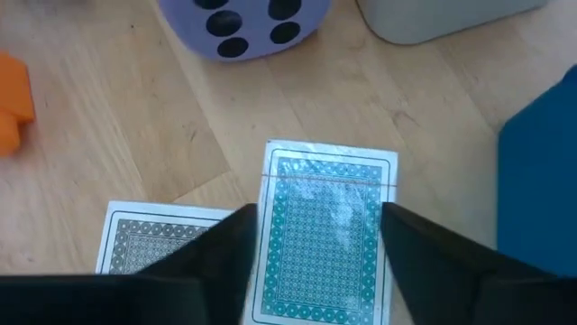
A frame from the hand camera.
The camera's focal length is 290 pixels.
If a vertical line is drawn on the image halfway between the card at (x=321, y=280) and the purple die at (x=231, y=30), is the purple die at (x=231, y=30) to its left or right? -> Left
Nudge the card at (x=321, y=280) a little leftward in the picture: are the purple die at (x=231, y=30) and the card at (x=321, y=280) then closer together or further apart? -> Closer together
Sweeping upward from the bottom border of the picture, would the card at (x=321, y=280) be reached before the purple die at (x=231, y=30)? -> Yes
